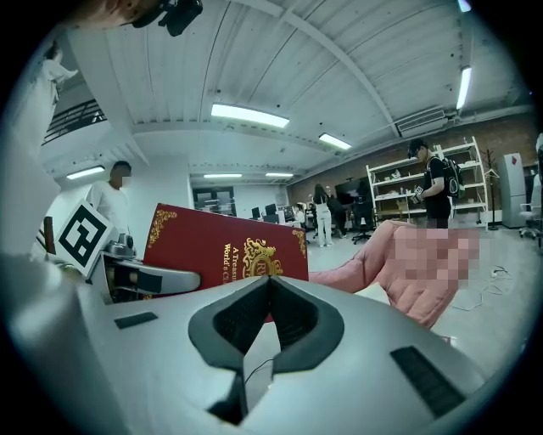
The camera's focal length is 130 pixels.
If I'm looking through this camera, how far away is the spot at pixel (343, 208) (m)? 3.28
If I'm looking through this camera, how far away is the spot at pixel (336, 265) (m)? 1.94
If I'm looking through this camera, how far away is the spot at pixel (260, 97) (m)? 1.56
